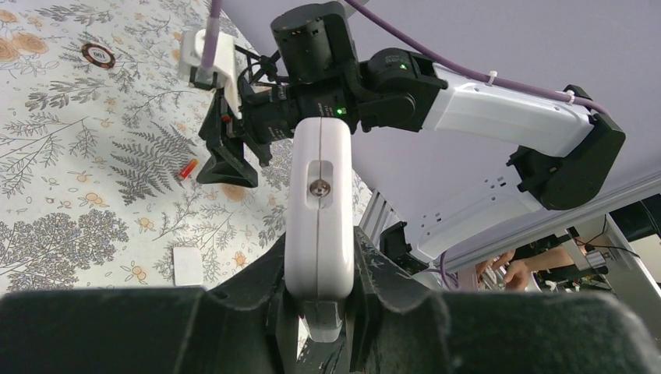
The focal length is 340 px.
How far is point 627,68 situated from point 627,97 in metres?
0.055

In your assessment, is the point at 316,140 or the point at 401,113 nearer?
the point at 316,140

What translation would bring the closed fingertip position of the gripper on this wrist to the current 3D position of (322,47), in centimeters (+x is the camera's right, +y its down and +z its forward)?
(-0.7, -15.0, 15.6)

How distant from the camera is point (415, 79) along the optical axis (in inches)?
12.52

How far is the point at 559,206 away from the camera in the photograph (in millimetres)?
419

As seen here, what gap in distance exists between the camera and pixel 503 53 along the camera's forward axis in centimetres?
67.2

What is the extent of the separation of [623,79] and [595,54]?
2.85 inches

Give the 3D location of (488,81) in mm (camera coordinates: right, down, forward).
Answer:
(164, -115, 350)

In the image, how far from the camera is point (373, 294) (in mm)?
76

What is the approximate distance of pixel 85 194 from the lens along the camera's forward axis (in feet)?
1.190

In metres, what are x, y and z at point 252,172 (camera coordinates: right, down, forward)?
(-0.095, -0.021, 0.398)

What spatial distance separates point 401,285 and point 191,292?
0.184 ft

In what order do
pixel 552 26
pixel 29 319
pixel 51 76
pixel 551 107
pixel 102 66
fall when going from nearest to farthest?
pixel 29 319
pixel 551 107
pixel 51 76
pixel 102 66
pixel 552 26

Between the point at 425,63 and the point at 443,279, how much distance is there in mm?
597

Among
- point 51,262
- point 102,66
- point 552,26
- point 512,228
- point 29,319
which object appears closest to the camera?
point 29,319

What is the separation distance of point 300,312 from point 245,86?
12.57 inches

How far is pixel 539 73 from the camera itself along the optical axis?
667 mm

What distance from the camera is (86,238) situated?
13.49 inches

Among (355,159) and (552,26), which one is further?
(355,159)

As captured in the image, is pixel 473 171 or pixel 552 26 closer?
pixel 552 26

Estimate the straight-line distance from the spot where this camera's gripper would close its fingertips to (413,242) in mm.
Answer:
409

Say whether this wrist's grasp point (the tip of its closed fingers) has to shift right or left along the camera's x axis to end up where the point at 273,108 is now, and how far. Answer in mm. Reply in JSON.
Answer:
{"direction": "left", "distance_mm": 59}

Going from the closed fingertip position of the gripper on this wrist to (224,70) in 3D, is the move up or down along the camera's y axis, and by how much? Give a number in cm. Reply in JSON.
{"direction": "up", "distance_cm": 12.5}

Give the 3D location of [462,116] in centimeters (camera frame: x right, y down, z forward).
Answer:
(13.6, -7.7, 34.8)

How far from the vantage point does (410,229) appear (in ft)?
1.803

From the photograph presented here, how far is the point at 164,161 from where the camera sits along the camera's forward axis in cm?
45.9

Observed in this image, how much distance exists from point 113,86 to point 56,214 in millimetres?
211
